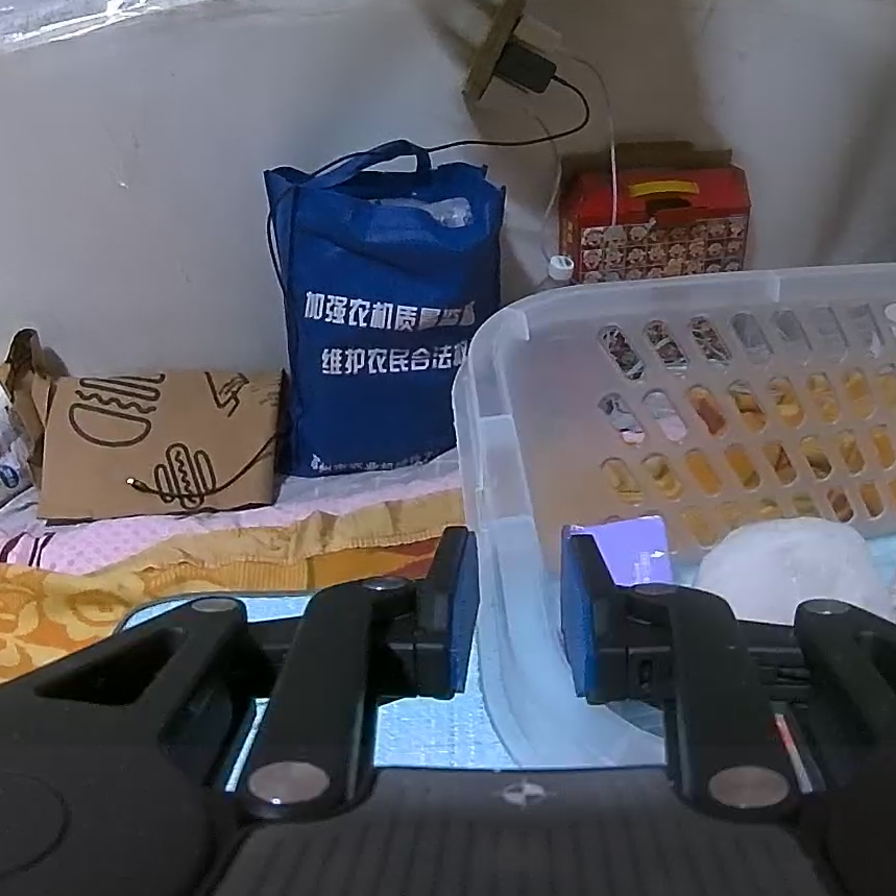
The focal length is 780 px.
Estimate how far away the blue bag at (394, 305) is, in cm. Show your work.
Physical size ≈ 23.9 cm
Opposite edges: (285, 314), (500, 298)
Apparent size = sqrt((500 - 285)^2 + (314 - 298)^2) = 216 px
Distance from the camera = focal length * physical size / apparent size = 780 * 23.9 / 216 = 86.3 cm
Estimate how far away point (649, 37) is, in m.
0.904
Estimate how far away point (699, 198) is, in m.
0.989
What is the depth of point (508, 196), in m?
0.951
